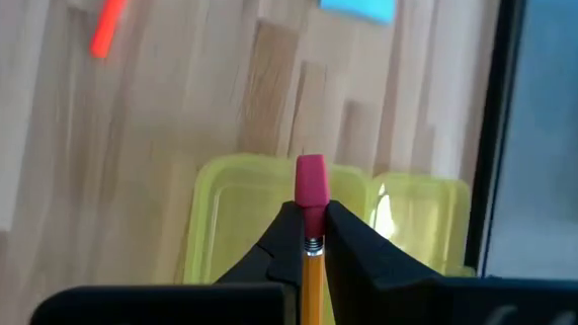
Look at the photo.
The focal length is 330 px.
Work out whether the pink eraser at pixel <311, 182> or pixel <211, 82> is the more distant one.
Pixel <211, 82>
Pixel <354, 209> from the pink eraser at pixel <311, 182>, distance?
7.1 inches
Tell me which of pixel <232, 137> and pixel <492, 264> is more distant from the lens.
Pixel <492, 264>
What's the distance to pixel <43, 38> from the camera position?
7.7 inches
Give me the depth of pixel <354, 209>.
10.8 inches
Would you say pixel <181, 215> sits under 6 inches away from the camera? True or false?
False
